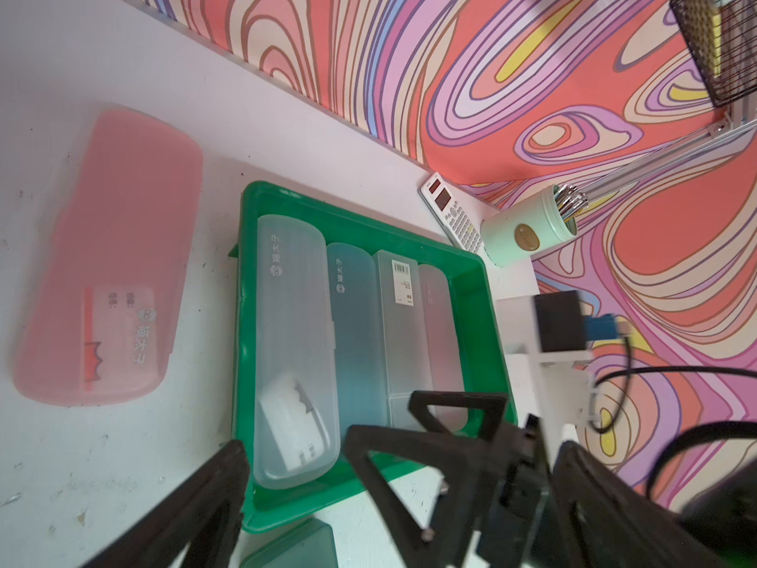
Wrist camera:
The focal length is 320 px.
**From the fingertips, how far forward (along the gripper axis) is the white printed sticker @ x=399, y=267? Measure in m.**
That'd be 0.318 m.

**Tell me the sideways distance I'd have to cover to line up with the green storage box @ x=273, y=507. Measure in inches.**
3.3 in to the left, approximately.

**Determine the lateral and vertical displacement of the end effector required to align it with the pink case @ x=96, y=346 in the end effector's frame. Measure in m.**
Move 0.197 m to the left and 0.042 m down.

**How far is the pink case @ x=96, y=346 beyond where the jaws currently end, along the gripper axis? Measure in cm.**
10.4 cm in the pointing direction.

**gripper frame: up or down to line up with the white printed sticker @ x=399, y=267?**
It's down in the gripper's frame.

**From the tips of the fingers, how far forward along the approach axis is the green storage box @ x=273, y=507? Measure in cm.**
About 6.4 cm, forward only.

